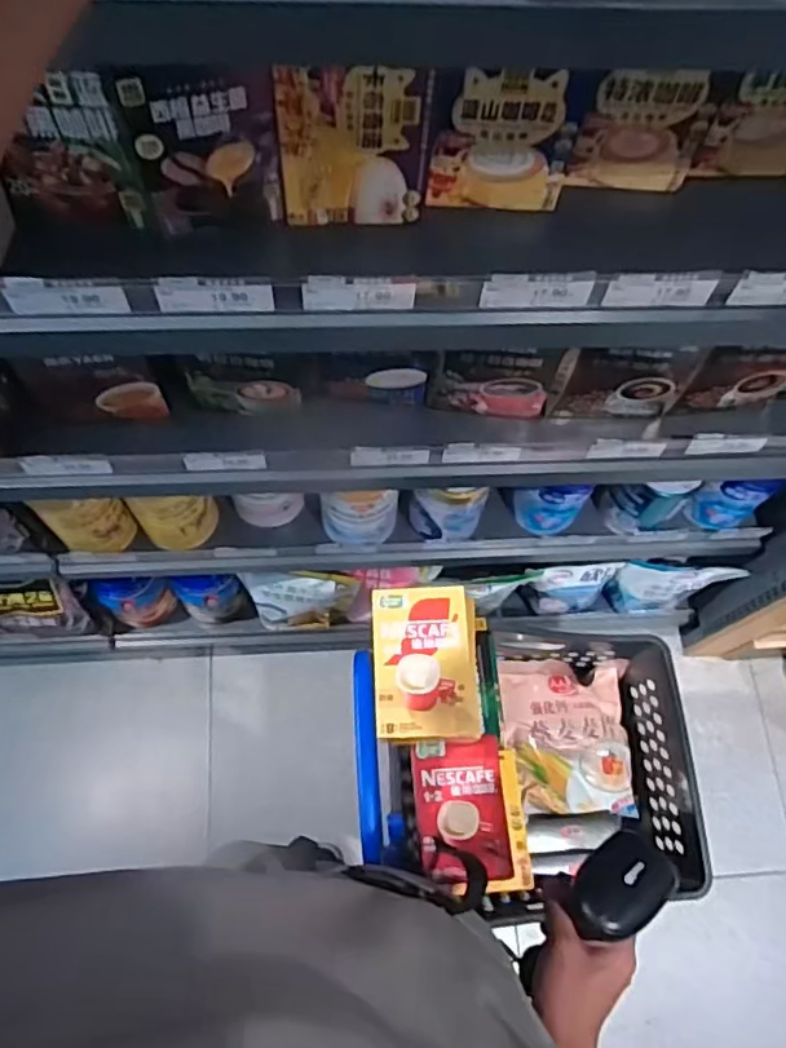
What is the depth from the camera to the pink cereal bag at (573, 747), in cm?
117.8
